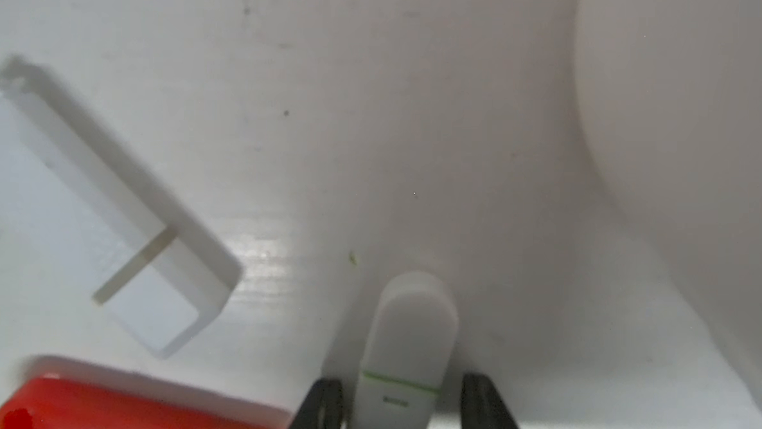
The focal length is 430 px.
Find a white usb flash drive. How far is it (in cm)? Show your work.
Location: (410, 339)
Edge pixels: (355, 385), (435, 408)
Span in the image = sqrt((435 - 355)^2 + (408 - 385)^2) = 83 px
Actual span: about 1.7 cm
Depth = focal length * actual span / span in the image = 430 * 1.7 / 83 = 8.8 cm
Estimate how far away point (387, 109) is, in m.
0.075
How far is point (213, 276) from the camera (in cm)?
8.4
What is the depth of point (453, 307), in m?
0.084
